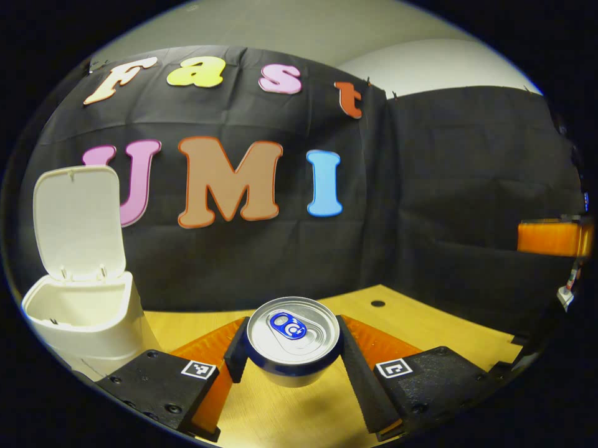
**I'm trying to tell which is farther from the camera, the spot at (142, 274) or the spot at (354, 229).**
The spot at (354, 229).

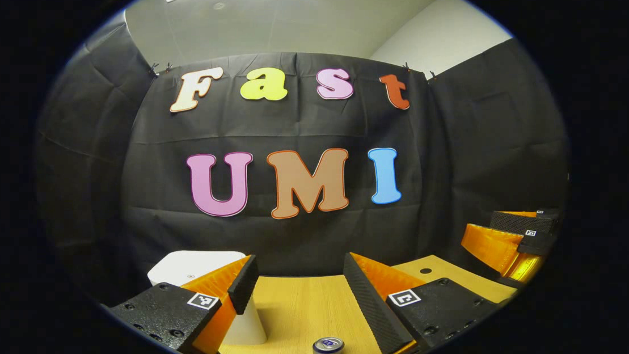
**I'm trying to tell which is farther from the camera, the spot at (291, 48) or the spot at (160, 142).**
The spot at (291, 48).

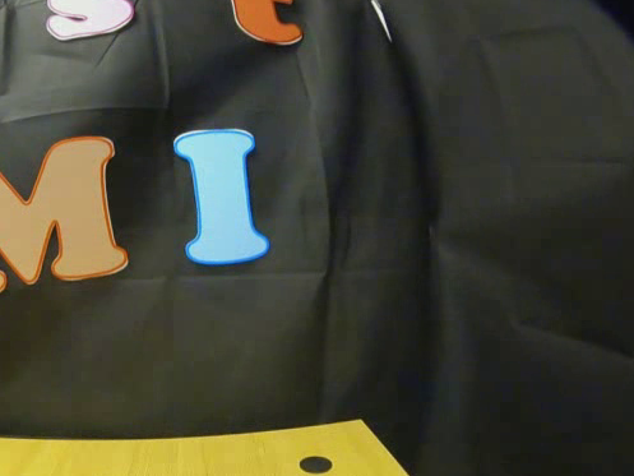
**I'm trying to tell which is farther from the camera, the spot at (334, 269) or the spot at (88, 275).**
The spot at (334, 269).

